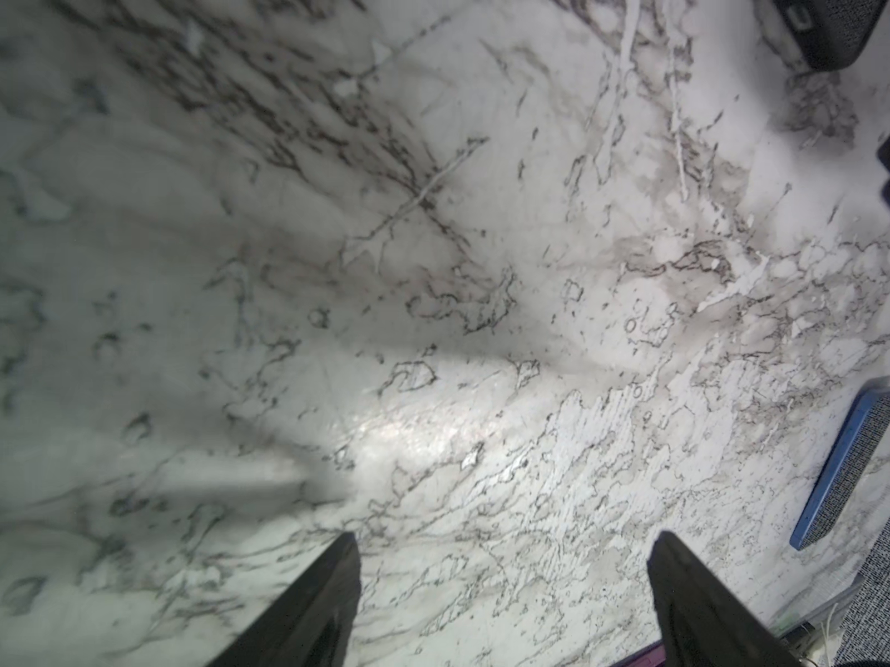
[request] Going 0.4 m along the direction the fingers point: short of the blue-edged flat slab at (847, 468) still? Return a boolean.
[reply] False
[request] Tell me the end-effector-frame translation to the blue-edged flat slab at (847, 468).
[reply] Right 29.0 cm; down 13.9 cm; forward 16.8 cm.
